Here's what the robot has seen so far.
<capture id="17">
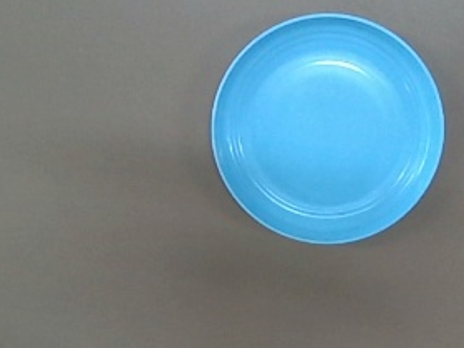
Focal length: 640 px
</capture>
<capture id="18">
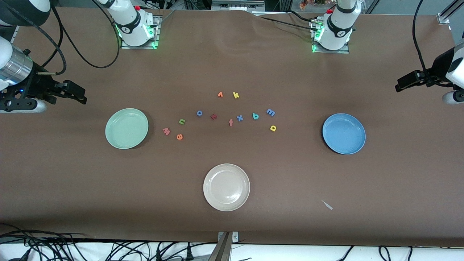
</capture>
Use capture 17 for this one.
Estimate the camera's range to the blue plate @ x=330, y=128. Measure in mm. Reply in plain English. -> The blue plate @ x=330, y=128 sits about 561 mm away.
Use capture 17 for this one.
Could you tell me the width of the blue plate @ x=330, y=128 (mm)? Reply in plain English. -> The blue plate @ x=330, y=128: about 198 mm.
